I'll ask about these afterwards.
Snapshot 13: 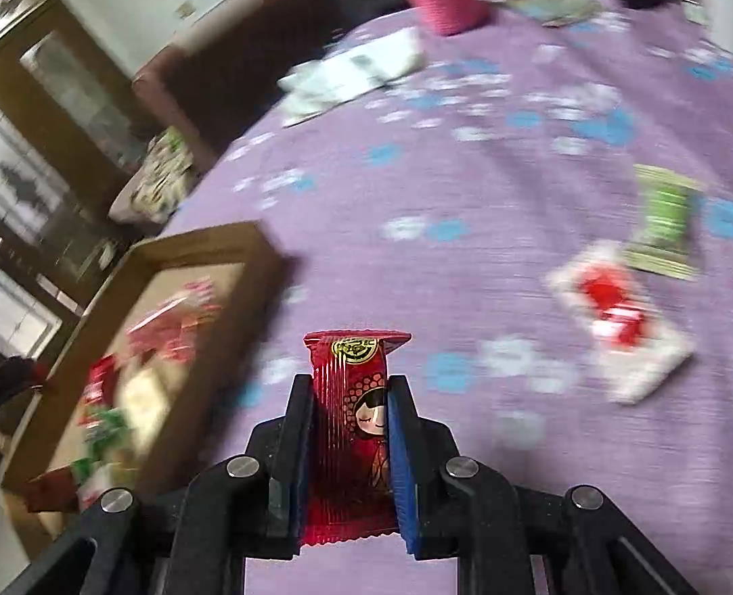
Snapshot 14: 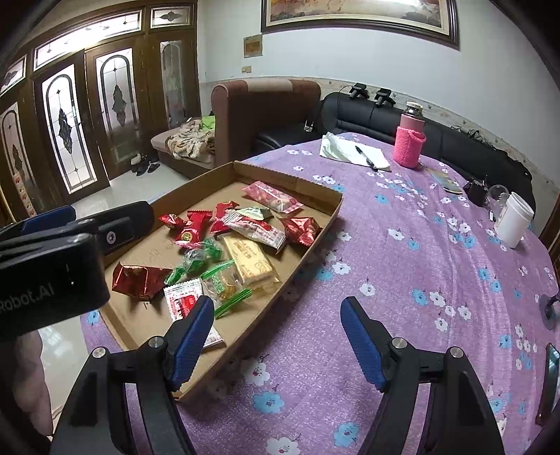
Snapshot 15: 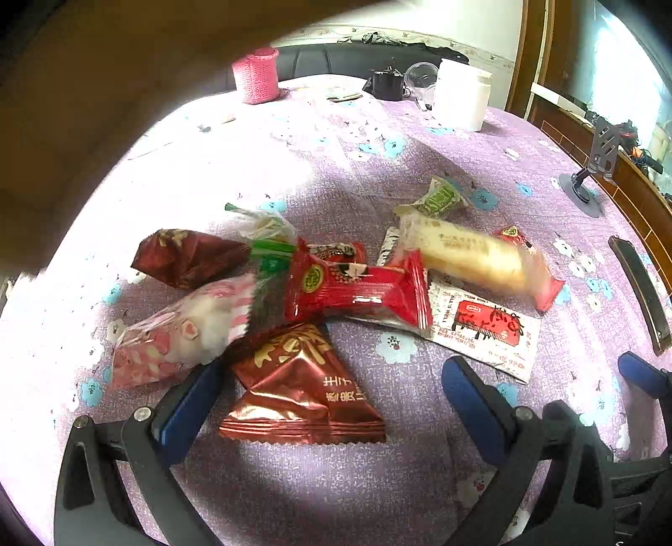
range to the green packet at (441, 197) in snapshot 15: 16.0cm.
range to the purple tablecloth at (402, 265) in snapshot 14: 24.2cm.
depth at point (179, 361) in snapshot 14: 6.5cm.
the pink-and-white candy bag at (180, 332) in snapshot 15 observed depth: 8.5cm.
